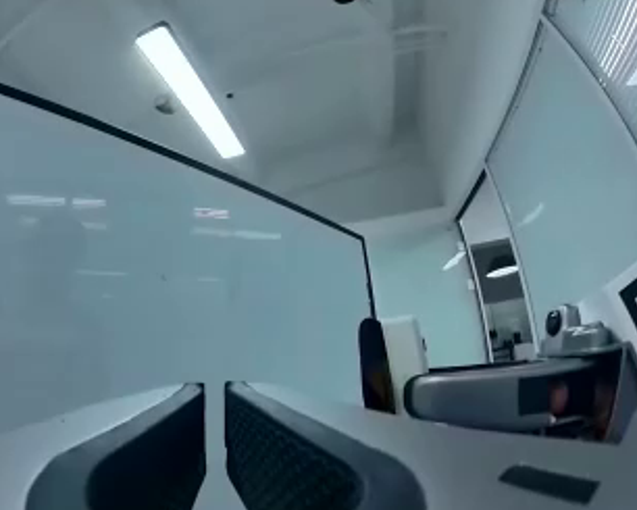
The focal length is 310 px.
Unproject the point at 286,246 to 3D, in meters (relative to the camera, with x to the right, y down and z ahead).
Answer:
(-0.079, -0.021, 0.794)

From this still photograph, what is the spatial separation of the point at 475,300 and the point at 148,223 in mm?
2876

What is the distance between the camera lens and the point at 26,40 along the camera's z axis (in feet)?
3.976

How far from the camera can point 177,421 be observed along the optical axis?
0.087 m

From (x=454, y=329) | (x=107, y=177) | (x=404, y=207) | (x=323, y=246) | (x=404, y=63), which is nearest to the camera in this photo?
(x=107, y=177)

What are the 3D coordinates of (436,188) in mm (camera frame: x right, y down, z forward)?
(1197, -648, 3222)

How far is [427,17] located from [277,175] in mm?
2195

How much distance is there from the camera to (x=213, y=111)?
188.2 cm

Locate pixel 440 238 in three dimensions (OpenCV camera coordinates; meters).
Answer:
(1.148, -0.148, 3.051)

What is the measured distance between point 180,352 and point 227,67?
2.393 m

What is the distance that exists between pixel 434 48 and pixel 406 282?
1.966m

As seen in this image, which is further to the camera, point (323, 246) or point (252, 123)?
point (252, 123)

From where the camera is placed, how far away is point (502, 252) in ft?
9.286

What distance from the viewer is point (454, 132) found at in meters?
2.466

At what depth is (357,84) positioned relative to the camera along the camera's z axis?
2596 mm

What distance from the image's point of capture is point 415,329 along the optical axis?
19.4 centimetres

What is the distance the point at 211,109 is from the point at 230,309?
5.689 feet

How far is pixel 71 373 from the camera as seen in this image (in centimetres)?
32.4

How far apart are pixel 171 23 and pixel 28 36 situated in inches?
40.03

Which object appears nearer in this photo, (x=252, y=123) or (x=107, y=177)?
(x=107, y=177)

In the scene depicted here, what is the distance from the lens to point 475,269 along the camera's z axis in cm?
288.4

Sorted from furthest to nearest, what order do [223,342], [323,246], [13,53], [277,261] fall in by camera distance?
1. [13,53]
2. [323,246]
3. [277,261]
4. [223,342]

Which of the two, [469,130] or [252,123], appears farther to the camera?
[252,123]
